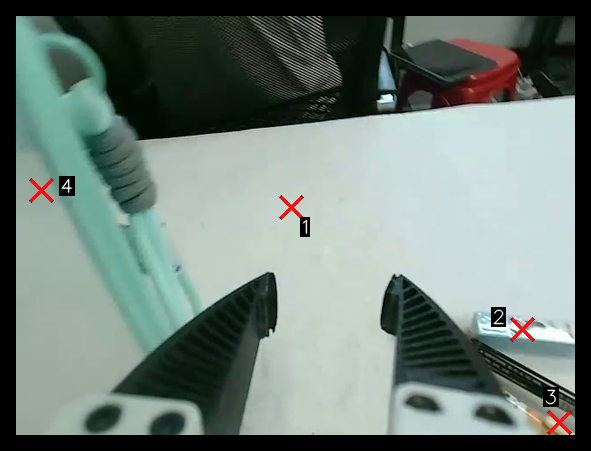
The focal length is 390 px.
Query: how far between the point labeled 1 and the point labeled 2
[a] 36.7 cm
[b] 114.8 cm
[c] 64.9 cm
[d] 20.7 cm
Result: d
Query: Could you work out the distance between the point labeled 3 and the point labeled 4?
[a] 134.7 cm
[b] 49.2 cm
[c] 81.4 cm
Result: b
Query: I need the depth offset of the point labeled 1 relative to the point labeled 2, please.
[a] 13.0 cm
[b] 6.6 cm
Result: a
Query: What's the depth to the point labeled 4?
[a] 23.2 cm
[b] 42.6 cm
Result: b
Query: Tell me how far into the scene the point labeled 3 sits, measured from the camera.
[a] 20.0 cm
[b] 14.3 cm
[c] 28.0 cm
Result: a
